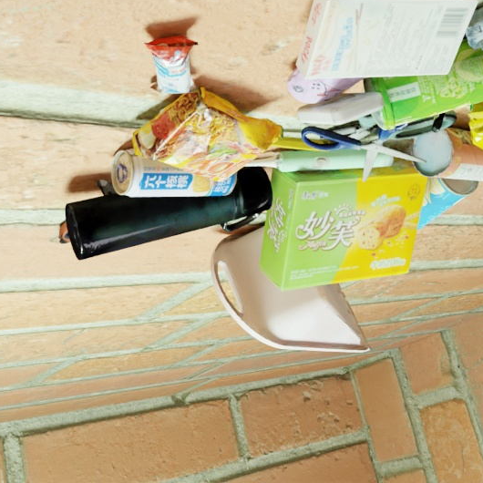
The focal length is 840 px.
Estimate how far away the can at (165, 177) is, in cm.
94.2
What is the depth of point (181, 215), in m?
0.978
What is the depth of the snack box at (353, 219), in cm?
111.6
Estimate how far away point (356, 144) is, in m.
0.982
